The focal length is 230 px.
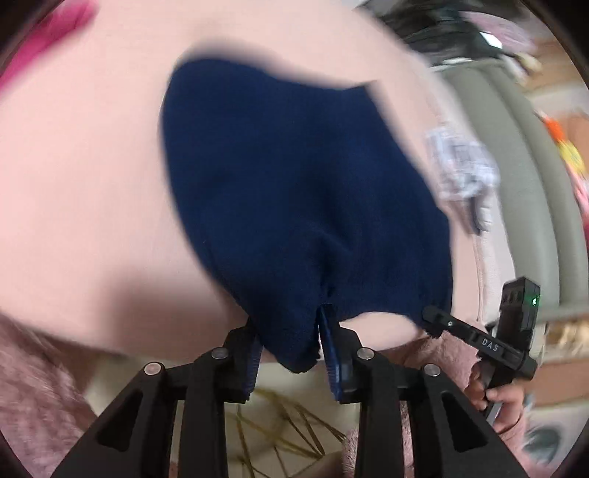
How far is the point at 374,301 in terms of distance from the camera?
175mm

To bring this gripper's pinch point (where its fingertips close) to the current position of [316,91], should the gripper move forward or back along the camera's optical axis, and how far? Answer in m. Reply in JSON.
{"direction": "forward", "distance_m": 0.045}

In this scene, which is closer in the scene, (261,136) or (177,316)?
(177,316)

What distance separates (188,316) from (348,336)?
0.082 m

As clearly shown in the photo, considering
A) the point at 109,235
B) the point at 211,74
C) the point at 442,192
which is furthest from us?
the point at 442,192

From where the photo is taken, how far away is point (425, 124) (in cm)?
42.4

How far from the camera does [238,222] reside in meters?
0.121

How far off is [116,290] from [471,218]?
0.622 meters

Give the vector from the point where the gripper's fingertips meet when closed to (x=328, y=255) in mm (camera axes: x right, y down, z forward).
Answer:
(22, -30, 4)

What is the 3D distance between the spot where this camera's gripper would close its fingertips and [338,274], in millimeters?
36

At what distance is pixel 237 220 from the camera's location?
0.397ft

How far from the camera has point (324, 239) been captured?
0.439ft

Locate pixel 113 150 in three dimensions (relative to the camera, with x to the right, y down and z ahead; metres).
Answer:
(-0.108, -0.059, 0.095)

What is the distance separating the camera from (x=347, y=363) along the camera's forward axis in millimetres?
71

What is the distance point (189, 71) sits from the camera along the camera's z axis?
0.122m

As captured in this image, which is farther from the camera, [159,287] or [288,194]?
[288,194]

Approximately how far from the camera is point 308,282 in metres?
0.123

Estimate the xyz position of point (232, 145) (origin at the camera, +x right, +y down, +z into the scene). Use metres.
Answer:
(-0.038, -0.065, 0.130)

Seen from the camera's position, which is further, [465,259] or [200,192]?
[465,259]

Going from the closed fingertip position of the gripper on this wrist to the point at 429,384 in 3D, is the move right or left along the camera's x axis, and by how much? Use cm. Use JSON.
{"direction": "right", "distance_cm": 4.6}

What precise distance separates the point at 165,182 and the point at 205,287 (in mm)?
65

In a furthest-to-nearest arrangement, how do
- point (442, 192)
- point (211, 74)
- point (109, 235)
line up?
point (442, 192)
point (211, 74)
point (109, 235)

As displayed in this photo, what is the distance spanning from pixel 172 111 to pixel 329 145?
0.393 ft

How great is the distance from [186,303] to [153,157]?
8.9cm

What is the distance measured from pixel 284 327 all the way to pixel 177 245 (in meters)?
0.071

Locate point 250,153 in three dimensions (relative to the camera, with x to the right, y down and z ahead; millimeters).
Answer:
(-27, -61, 134)

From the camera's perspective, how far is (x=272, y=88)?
15.3 centimetres
